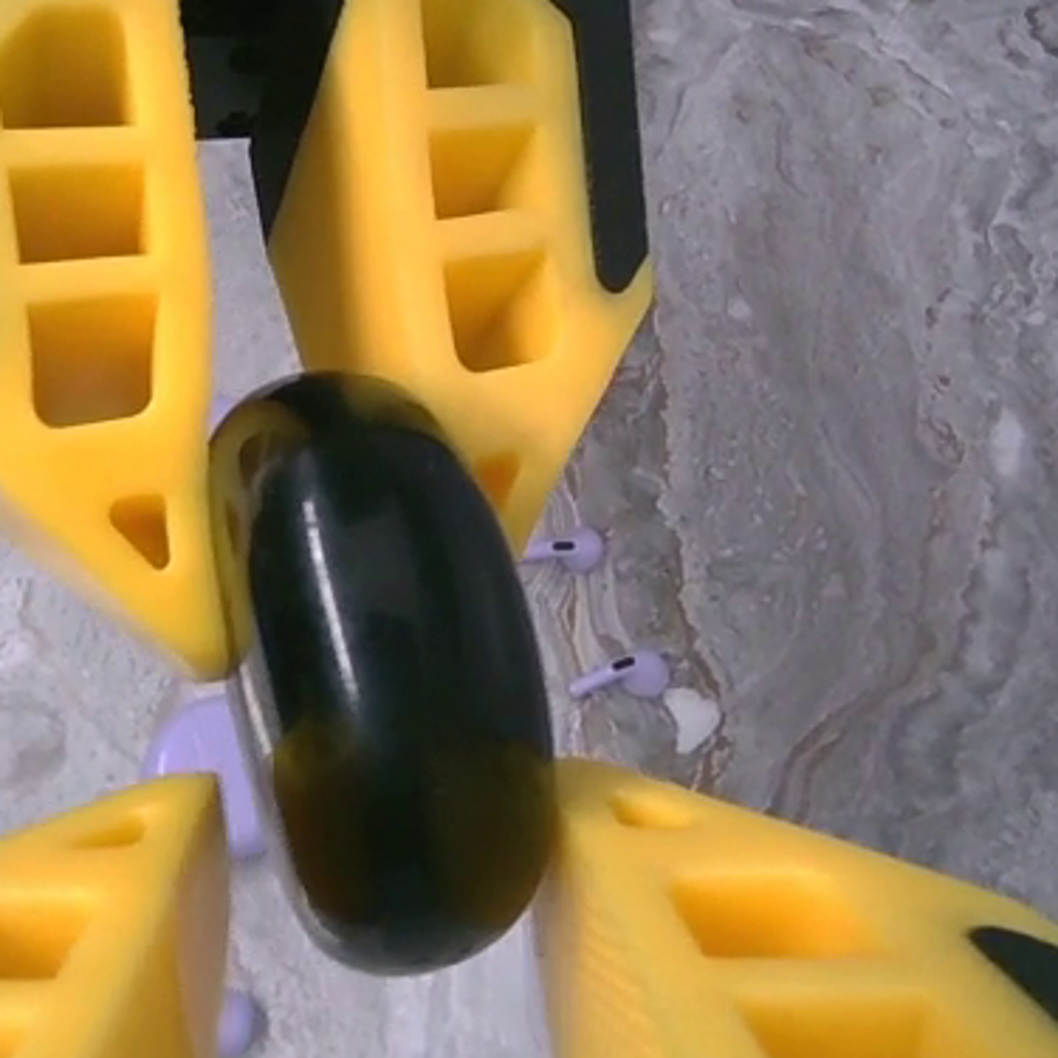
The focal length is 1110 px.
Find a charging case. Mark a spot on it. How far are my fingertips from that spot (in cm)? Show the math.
Where the fingertips would meet: at (380, 818), depth ≈ 9.3 cm
Charging case: at (379, 670), depth ≈ 7.3 cm
Ahead = object depth - fingertip depth = 7.3 - 9.3 = -2.0 cm
Right of the fingertips ≈ 0.0 cm
Down from the fingertips ≈ -1.8 cm
Total distance = √(ahead² + right² + down²) = √((-2.0)² + 0.0² + (-1.8)²) = 2.7 cm
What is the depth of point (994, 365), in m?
0.449
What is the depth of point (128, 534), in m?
0.091
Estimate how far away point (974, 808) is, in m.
0.350
